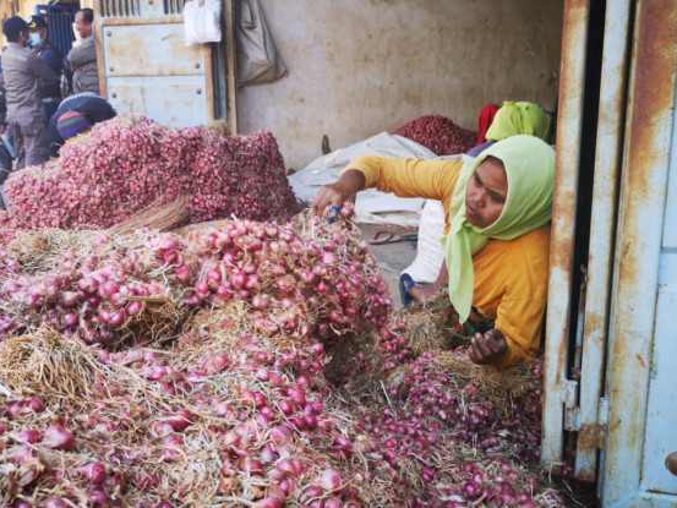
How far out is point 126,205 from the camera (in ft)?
11.9

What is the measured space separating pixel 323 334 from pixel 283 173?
3171 mm

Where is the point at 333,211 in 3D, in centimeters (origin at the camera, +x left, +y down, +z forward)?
(2, -14, 206)

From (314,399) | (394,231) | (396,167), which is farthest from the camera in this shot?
(394,231)

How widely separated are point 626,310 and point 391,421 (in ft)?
2.38

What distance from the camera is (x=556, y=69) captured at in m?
8.24

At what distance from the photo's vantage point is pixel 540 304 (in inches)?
89.7

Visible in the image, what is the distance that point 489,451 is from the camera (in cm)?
209

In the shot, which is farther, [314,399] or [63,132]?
[63,132]

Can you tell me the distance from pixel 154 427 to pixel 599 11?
1.60 m

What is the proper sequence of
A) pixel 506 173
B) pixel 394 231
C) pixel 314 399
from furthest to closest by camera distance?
pixel 394 231, pixel 506 173, pixel 314 399

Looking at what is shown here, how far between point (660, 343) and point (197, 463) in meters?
1.20

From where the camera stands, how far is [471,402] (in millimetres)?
2251

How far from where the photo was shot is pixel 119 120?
3.84 metres

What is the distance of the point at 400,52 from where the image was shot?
7979mm

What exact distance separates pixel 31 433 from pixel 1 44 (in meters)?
20.8

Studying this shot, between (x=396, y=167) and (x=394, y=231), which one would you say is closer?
(x=396, y=167)

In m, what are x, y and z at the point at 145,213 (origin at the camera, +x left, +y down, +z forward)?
(1.05, -0.22, 3.39)

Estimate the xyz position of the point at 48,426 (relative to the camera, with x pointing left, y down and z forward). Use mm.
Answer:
(513, 305, 1098)

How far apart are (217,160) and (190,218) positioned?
45 centimetres

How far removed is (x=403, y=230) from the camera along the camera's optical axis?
5.64m

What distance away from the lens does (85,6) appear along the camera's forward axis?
6760mm

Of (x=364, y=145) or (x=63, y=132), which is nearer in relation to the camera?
(x=63, y=132)
